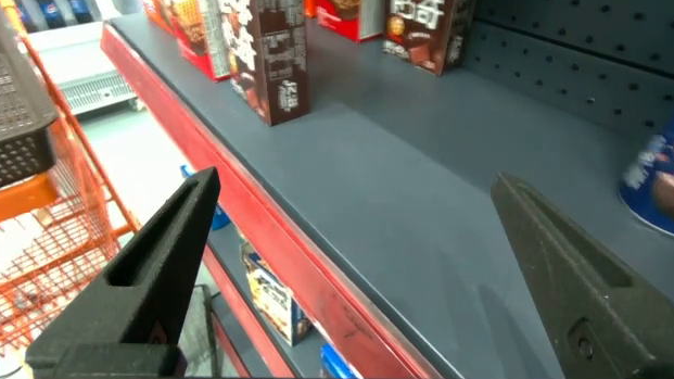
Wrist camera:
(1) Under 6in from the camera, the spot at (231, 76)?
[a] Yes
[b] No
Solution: b
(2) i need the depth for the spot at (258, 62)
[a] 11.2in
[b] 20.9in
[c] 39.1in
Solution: a
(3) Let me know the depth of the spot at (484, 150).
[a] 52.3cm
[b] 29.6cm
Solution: b
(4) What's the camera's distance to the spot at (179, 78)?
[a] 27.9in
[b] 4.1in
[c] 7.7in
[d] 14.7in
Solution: d
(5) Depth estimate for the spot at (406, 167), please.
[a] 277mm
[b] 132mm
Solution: a
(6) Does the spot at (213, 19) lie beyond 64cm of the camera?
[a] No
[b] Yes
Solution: a
